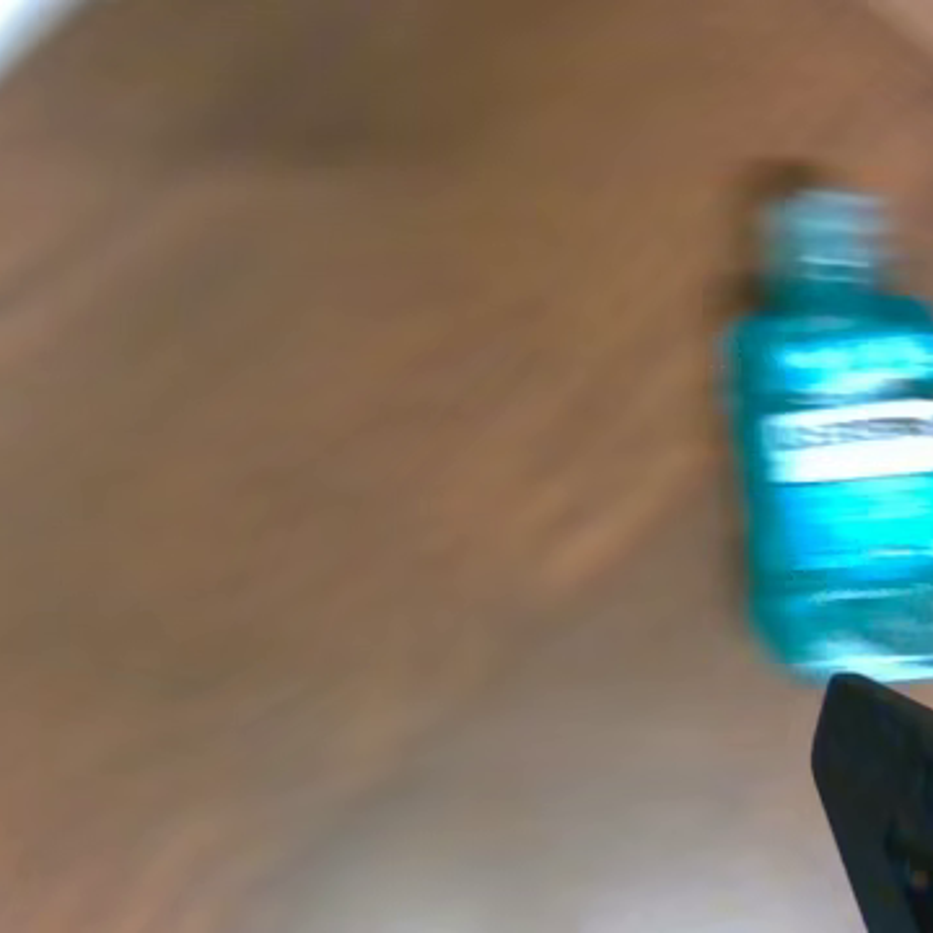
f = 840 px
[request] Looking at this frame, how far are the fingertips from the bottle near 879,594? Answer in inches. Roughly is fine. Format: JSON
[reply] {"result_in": 11}
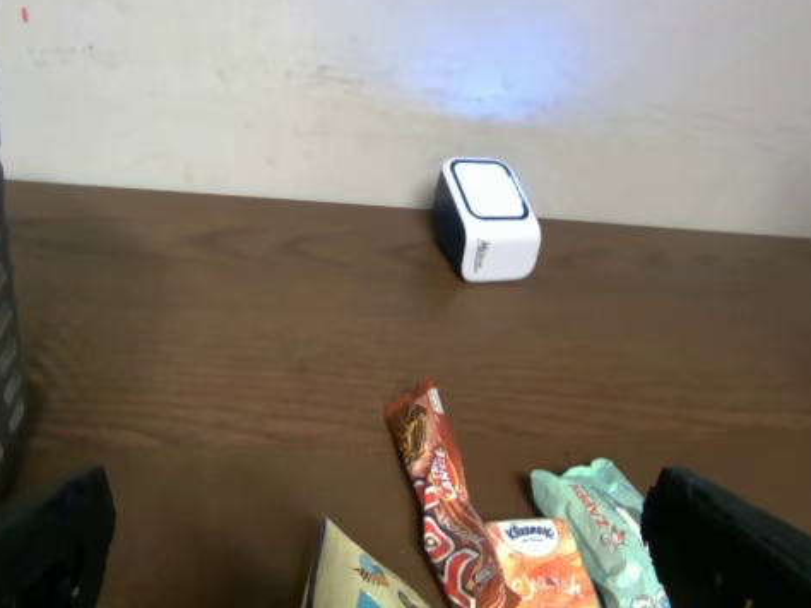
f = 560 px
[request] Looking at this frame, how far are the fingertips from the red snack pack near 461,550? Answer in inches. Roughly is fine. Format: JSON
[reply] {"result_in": 9}
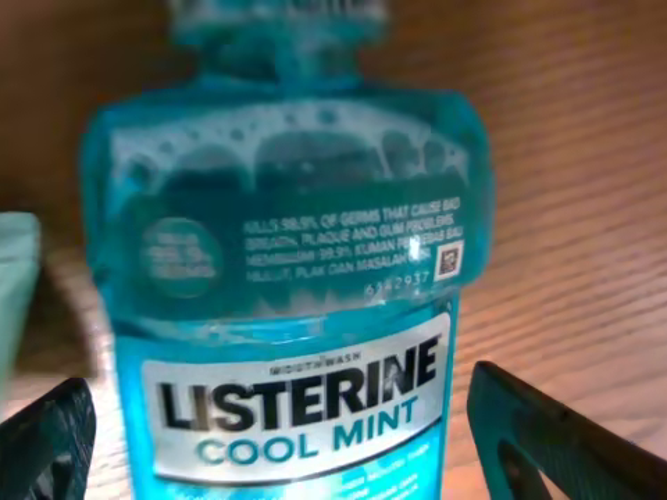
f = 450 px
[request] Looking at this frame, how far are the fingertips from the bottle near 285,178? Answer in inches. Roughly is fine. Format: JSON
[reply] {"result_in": 2}
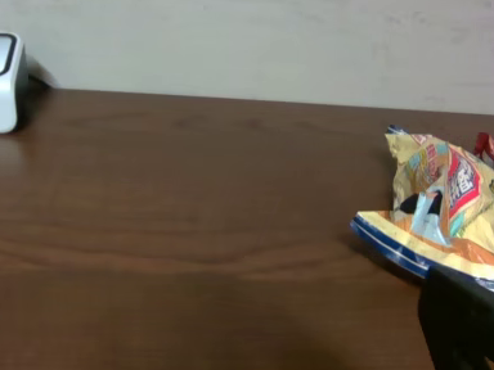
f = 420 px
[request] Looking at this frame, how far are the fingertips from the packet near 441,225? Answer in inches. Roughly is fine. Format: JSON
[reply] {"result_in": 12}
